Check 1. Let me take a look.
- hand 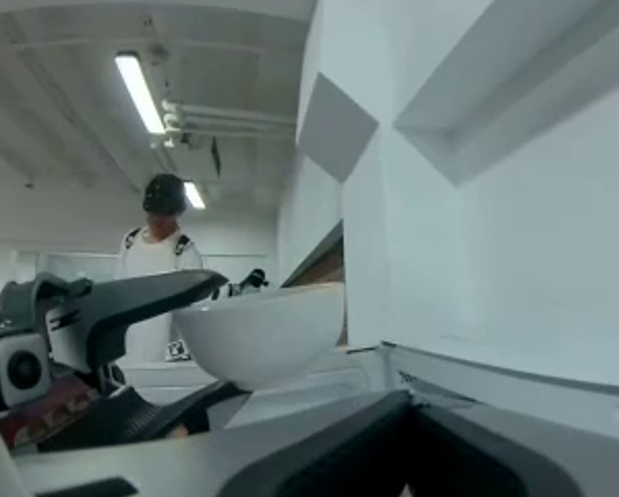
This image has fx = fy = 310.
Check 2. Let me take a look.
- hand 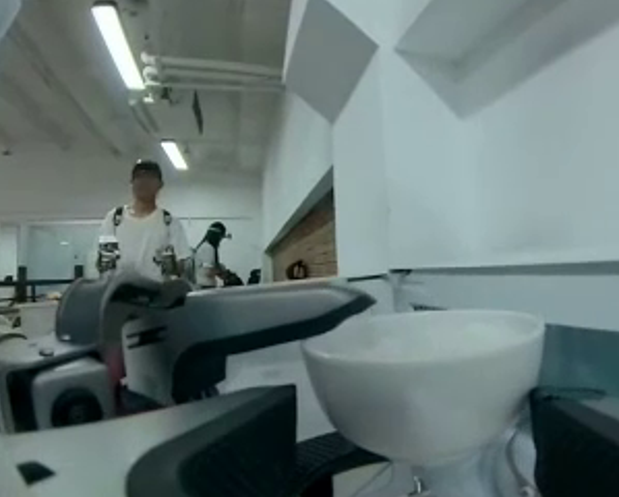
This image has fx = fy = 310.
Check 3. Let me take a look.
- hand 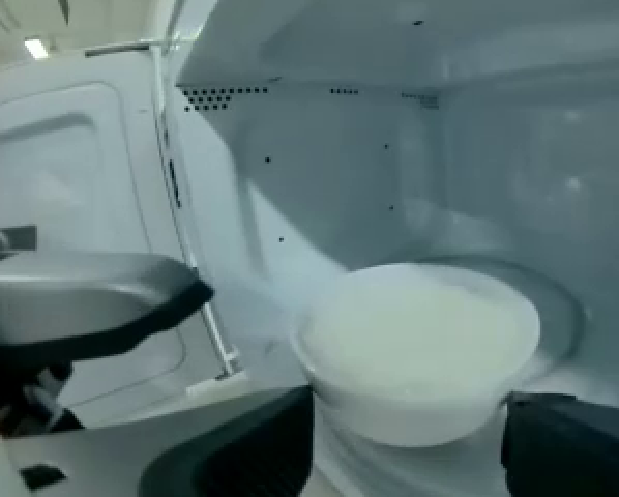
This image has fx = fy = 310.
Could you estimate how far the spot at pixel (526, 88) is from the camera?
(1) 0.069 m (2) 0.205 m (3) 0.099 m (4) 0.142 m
2
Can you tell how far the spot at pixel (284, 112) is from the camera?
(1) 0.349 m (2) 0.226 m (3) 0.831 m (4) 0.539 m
2
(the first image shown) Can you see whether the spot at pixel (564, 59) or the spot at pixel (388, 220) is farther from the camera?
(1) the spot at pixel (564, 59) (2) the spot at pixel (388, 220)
2
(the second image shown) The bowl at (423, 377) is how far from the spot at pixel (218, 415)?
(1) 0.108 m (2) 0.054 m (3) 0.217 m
2
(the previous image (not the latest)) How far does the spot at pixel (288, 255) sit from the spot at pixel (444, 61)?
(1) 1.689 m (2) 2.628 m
2
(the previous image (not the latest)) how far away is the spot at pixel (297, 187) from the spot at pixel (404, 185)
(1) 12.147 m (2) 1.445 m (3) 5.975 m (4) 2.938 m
2
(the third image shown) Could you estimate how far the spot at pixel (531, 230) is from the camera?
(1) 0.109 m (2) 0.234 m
2
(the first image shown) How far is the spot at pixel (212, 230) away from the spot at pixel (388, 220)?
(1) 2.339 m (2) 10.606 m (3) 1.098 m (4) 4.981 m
4
